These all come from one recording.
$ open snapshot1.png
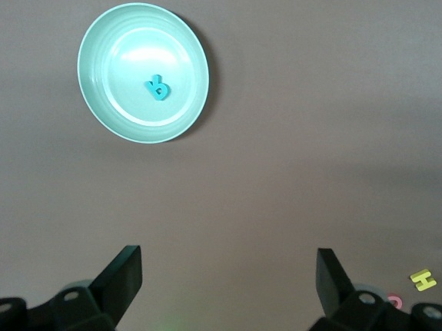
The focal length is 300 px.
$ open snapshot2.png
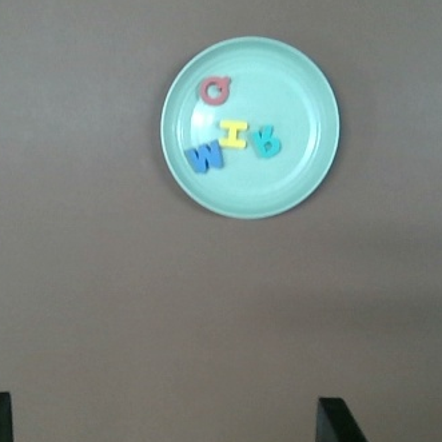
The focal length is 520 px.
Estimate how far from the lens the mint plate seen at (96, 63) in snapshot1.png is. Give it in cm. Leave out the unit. 44
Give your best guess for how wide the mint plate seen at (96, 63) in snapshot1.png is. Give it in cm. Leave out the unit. 20
